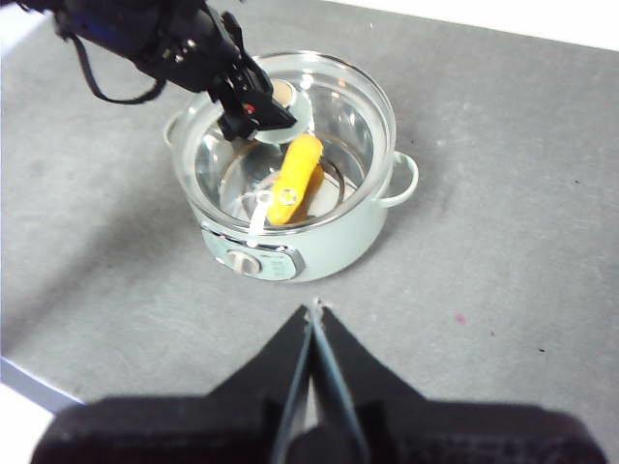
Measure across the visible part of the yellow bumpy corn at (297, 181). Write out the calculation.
Real span ≈ 3.6 cm
Opposite edges: (280, 174), (308, 186)
Span in pixels = √((308 - 280)² + (186 - 174)²) = 30 px
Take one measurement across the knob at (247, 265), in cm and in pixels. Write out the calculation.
Real span ≈ 3.4 cm
Opposite edges: (230, 257), (258, 271)
Span in pixels = √((258 - 230)² + (271 - 257)²) = 31 px
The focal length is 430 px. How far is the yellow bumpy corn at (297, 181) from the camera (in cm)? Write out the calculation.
Distance from the camera = focal length × real span / span in pixels = 430 × 3.6 / 30 = 51.6 cm
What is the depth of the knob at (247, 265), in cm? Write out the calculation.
Distance from the camera = focal length × real span / span in pixels = 430 × 3.4 / 31 = 47.2 cm
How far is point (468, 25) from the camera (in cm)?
76.0
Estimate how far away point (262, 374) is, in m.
0.087
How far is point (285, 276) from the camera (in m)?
0.484
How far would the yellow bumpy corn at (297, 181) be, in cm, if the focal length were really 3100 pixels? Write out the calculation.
Distance from the camera = focal length × real span / span in pixels = 3100 × 3.6 / 30 = 372.0 cm
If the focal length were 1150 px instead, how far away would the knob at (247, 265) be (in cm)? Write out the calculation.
Distance from the camera = focal length × real span / span in pixels = 1150 × 3.4 / 31 = 126.1 cm
